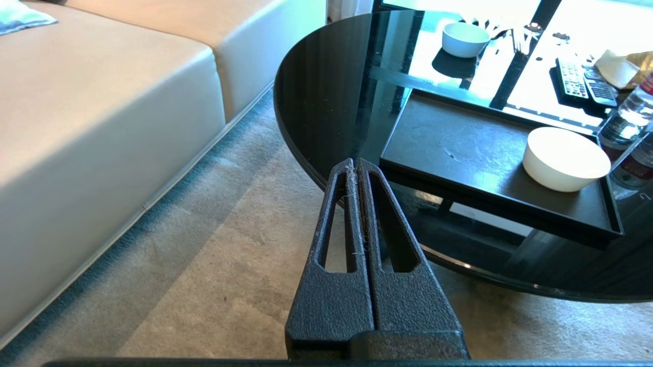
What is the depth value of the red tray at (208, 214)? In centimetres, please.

red tray not visible

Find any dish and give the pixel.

(566, 158)

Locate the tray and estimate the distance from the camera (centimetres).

(459, 148), 57.2 centimetres

